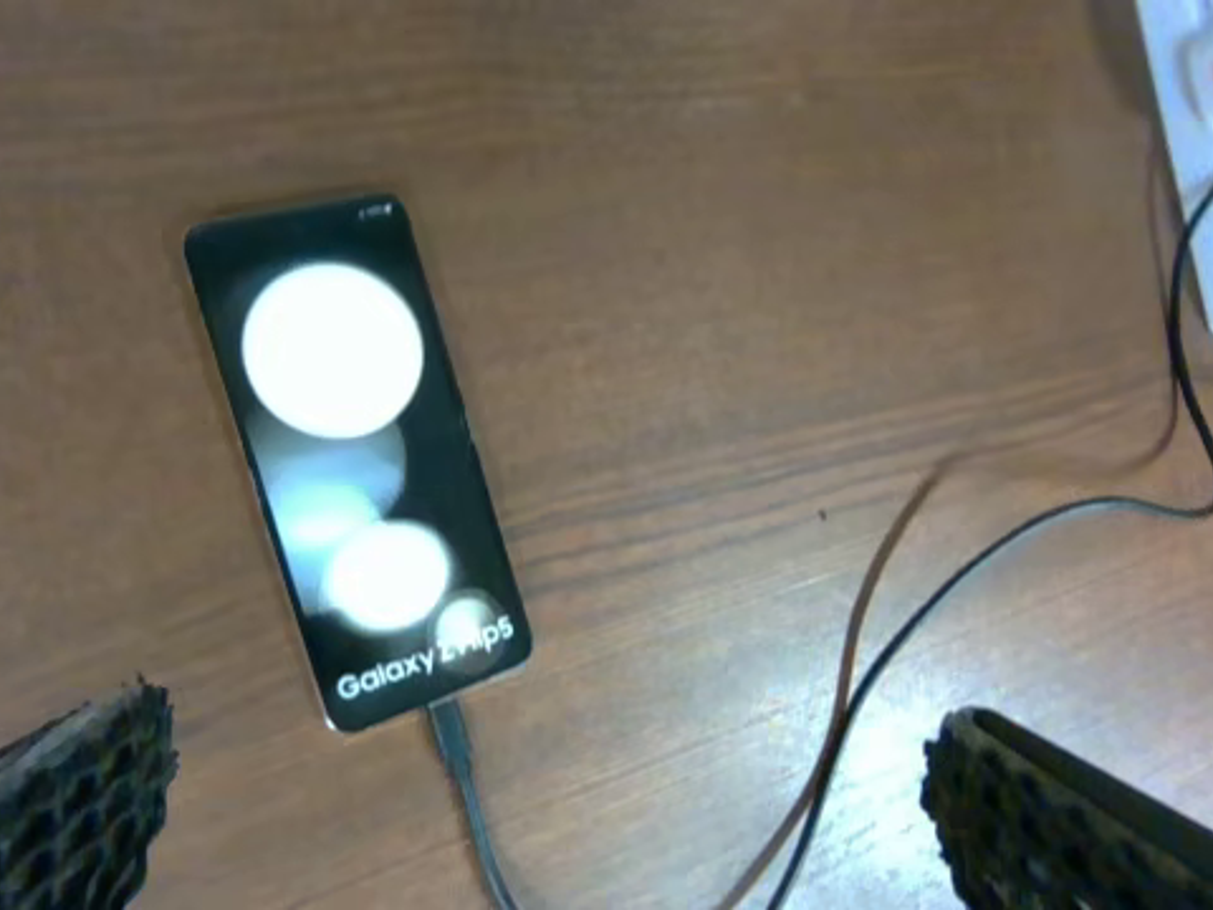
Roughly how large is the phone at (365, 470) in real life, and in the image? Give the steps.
Physical span ≈ 16.4 cm
Edges: (288, 211), (434, 698)
Span in the image = √((434 - 288)² + (698 - 211)²) = 508 px
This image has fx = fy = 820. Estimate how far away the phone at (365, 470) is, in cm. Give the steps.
Depth = focal length · physical span / span in the image = 820 · 16.4 / 508 = 26.5 cm
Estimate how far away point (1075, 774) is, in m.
0.075
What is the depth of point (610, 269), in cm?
31.0
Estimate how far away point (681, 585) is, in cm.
30.9
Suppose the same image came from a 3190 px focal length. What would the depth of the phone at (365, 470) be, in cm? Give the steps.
Depth = focal length · physical span / span in the image = 3190 · 16.4 / 508 = 103.0 cm
